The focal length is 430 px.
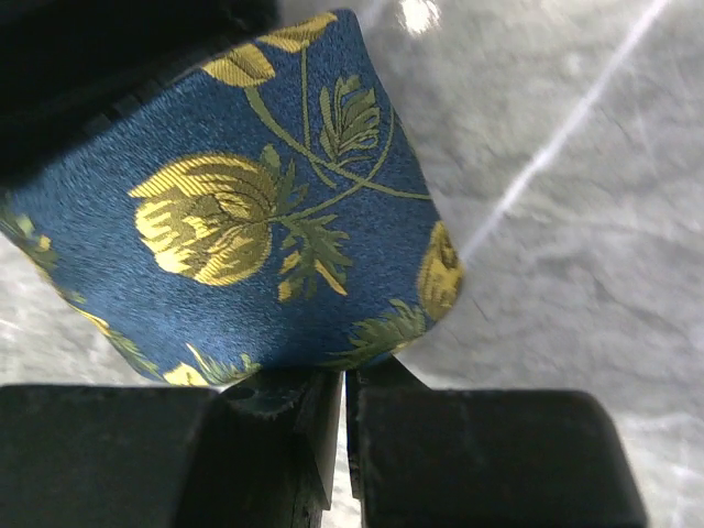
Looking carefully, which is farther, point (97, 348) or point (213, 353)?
point (97, 348)

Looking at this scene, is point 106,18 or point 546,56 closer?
point 106,18

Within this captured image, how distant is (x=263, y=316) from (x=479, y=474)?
5.8 centimetres

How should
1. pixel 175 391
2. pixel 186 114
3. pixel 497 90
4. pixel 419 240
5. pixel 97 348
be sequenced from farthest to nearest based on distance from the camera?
pixel 97 348
pixel 497 90
pixel 419 240
pixel 186 114
pixel 175 391

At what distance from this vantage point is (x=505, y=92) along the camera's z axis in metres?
0.110

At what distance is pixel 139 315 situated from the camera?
82 mm

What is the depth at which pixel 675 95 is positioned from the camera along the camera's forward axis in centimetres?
10.0

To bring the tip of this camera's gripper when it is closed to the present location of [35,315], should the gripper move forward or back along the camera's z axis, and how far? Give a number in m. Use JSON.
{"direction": "forward", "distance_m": 0.060}

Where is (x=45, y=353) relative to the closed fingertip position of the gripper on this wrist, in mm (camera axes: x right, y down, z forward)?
(-156, 29, 70)

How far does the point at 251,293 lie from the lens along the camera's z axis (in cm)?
7.9

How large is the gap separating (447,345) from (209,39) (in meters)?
0.111

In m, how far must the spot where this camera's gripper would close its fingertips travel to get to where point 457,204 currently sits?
0.054

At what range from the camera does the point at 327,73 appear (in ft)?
0.244

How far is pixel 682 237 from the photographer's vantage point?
110mm

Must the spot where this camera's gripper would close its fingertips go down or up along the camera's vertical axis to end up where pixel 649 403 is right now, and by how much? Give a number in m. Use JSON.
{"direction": "down", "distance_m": 0.025}

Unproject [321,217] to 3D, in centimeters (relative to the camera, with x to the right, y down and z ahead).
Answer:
(-0.7, -0.8, 7.8)

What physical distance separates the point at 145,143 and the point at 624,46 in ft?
0.343

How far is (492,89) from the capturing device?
0.363ft

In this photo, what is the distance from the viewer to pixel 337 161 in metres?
0.077

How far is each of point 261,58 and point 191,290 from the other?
4.1 cm

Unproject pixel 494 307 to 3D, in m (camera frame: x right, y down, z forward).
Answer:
(0.042, 0.014, 0.134)

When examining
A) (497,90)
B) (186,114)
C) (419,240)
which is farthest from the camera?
(497,90)

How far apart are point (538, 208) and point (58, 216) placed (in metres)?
0.110

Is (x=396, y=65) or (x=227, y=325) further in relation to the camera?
(x=396, y=65)

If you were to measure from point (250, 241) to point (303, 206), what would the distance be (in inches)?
0.43

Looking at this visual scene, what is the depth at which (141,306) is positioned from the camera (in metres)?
0.081

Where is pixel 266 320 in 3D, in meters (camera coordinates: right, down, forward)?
(-0.018, 0.011, 0.082)
